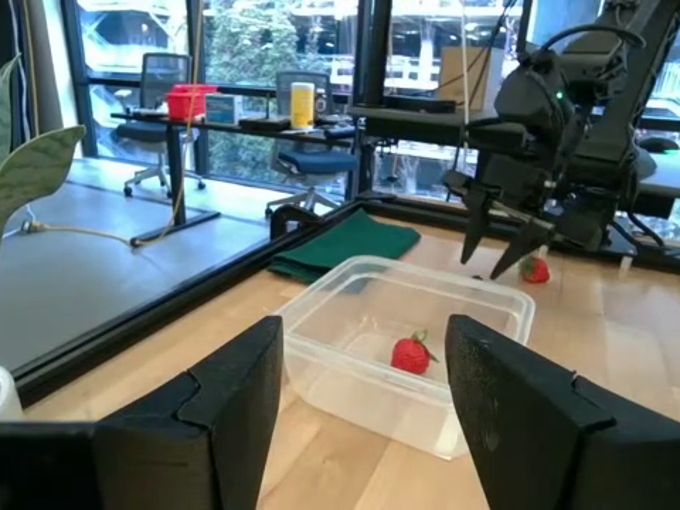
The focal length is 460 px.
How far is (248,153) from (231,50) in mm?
756

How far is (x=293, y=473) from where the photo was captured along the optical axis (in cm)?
29.1

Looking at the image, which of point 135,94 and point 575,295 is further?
point 135,94

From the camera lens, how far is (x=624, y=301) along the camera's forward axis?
567mm

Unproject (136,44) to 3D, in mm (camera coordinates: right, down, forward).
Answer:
(-1566, -1619, 3471)

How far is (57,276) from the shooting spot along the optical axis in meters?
2.112

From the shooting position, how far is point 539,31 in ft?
3.091

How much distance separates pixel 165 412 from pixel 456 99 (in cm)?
119.5

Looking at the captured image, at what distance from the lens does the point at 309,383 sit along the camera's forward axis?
1.094 feet

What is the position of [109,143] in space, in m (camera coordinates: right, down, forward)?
(-1.886, -0.910, 3.684)

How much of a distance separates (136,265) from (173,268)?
0.637 ft

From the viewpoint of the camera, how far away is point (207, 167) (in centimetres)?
353.4

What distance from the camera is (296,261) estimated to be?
0.557 m

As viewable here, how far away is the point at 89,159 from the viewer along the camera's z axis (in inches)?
146.26

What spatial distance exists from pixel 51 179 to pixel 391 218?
2.241 feet

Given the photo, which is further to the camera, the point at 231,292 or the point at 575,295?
the point at 575,295

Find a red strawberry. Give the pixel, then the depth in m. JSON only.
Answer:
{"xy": [534, 268], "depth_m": 0.614}

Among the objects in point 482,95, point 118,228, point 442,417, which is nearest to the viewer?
point 442,417
